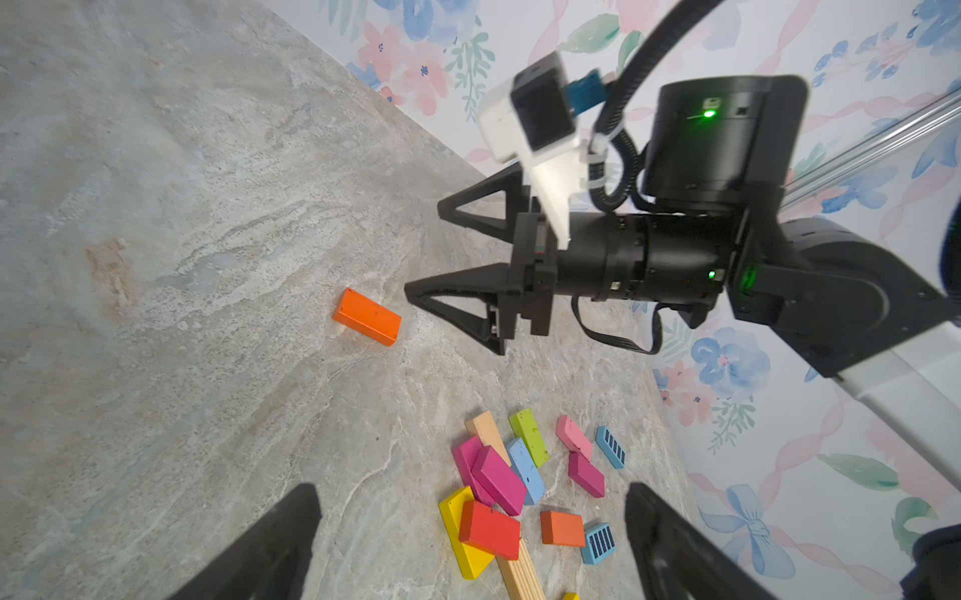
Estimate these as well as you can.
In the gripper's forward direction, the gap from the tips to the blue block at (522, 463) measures 19.8 centimetres.
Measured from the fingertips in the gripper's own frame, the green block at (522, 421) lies 5.9 centimetres to the right, 21.0 centimetres down and 23.9 centimetres forward.
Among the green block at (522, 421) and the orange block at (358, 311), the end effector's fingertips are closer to the orange block.
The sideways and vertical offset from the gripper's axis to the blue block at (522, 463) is 5.5 centimetres to the right and 22.9 centimetres down.
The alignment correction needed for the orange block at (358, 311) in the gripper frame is 10.7 centimetres to the left and 5.8 centimetres down.
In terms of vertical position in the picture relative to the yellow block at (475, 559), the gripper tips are further up.
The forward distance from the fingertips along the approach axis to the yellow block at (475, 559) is 10.3 centimetres.
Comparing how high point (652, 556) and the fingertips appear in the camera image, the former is lower.
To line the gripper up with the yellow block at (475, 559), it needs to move 0.2 centimetres to the right.
